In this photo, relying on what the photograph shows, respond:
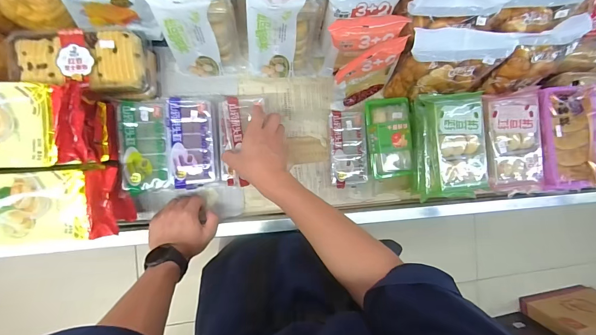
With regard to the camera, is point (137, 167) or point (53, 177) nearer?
point (53, 177)

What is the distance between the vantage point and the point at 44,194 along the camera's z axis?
48.0cm

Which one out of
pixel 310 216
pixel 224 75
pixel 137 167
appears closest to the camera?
pixel 310 216

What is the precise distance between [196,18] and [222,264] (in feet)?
1.398

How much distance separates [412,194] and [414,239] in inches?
45.42

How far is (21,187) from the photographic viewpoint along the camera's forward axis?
472 mm

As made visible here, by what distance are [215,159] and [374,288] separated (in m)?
0.366

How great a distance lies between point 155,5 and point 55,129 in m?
0.219

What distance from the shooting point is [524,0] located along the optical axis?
503mm

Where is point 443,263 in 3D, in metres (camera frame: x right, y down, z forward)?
(0.761, 0.501, 1.585)

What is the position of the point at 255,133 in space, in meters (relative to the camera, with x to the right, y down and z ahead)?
(-0.070, -0.059, 0.514)

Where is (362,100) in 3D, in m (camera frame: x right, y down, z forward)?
(0.138, -0.143, 0.641)

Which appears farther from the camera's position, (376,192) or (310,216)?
(376,192)

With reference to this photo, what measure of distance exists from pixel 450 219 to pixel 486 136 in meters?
1.134

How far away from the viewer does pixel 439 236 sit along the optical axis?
1.583 metres

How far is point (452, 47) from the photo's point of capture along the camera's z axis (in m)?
0.492

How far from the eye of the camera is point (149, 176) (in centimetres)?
56.3

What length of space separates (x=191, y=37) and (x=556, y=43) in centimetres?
63.3

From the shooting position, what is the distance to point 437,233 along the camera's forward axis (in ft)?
5.213

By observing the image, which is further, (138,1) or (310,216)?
(138,1)

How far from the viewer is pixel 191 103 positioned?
56.3cm

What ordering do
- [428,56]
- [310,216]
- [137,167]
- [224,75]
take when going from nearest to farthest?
[310,216] → [428,56] → [137,167] → [224,75]

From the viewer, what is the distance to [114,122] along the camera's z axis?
543 millimetres
